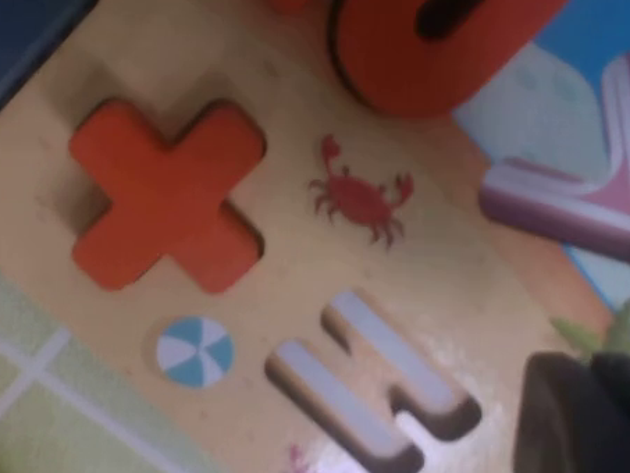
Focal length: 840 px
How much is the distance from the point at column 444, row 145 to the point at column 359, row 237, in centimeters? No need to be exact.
It comes to 2 cm.

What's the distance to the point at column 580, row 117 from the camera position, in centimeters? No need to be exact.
Somewhere near 14 cm.

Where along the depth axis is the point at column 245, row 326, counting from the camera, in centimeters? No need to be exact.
Depth: 15 cm.

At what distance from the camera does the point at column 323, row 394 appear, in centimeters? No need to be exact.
About 15 cm.

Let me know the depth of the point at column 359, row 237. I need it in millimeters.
Close to 145 mm.

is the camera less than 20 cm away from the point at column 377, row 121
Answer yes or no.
Yes

